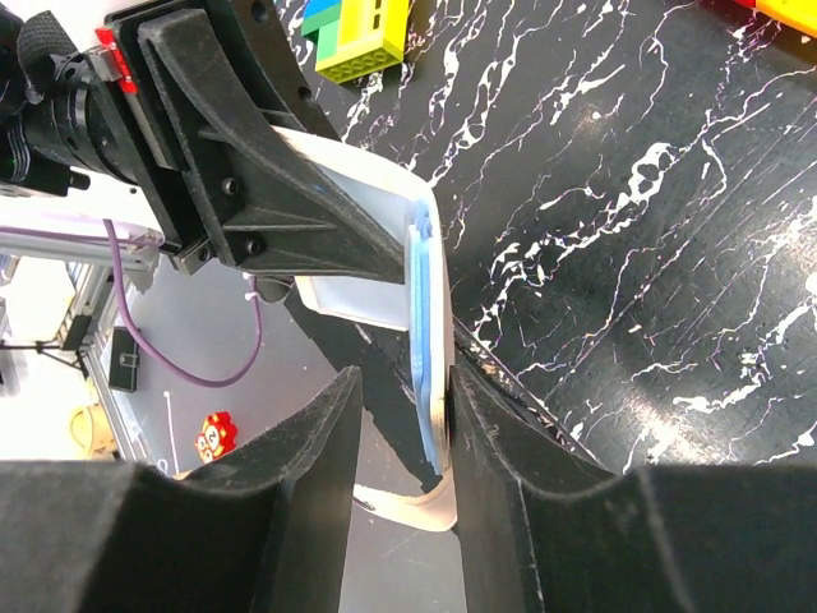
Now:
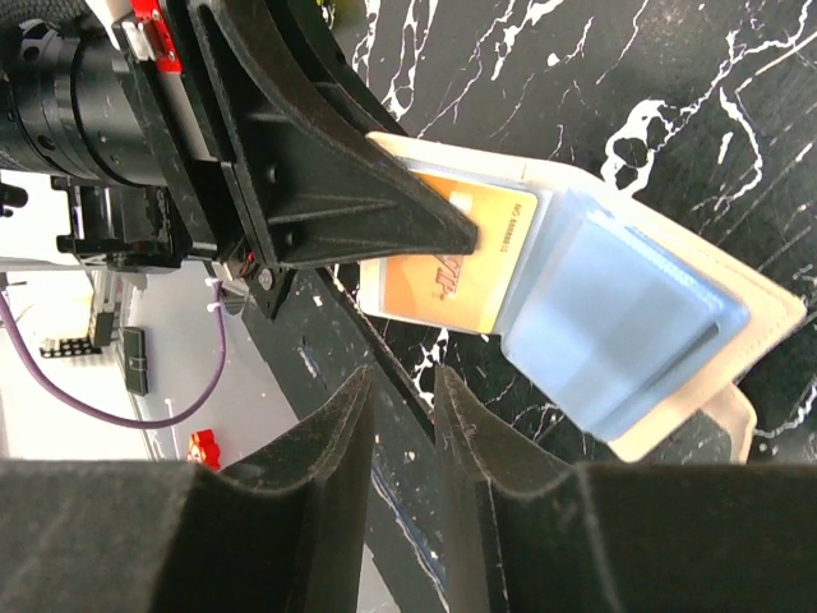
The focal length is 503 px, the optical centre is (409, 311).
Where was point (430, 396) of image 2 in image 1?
[488, 343]
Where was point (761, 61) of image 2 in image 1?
[724, 126]
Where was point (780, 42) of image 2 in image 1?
[734, 117]
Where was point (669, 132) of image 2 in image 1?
[672, 161]
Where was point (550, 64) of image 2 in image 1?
[594, 118]
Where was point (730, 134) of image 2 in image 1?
[708, 163]
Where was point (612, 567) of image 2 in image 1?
on the gripper
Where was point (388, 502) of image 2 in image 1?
hidden
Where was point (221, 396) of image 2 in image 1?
[247, 378]
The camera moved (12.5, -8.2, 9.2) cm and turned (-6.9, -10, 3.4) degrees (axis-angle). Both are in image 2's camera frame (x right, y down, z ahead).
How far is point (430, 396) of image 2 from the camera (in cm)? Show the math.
Match in image 1: (488, 343)
Lens distortion: small
With the camera's turn undone = (488, 343) rotated by (6.9, 10, -3.4) degrees = (582, 275)
Shift in x = 582 - 430 = 152 px
Pixels from centre = 582 - 409 = 173 px
Depth = (focal length * move right - pixels from centre * move ahead) / shift = (503 * 12.5 - 173 * 9.2) / 152 = (6287.5 - 1591.6) / 152 = 4695.9 / 152 = 30.9 cm
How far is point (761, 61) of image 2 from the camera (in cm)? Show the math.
Match in image 1: (724, 126)
Lens distortion: small
With the camera's turn undone = (724, 126) rotated by (6.9, 10, -3.4) degrees = (872, -6)
Shift in x = 872 - 761 = 111 px
Pixels from centre = 872 - 409 = 463 px
Depth = (focal length * move right - pixels from centre * move ahead) / shift = (503 * 12.5 - 463 * 9.2) / 111 = (6287.5 - 4259.6) / 111 = 2027.9 / 111 = 18.3 cm
